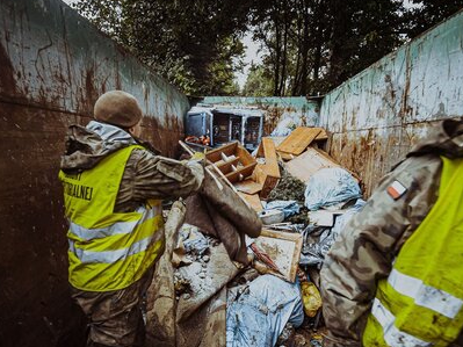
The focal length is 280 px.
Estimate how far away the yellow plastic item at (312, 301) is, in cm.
291.2
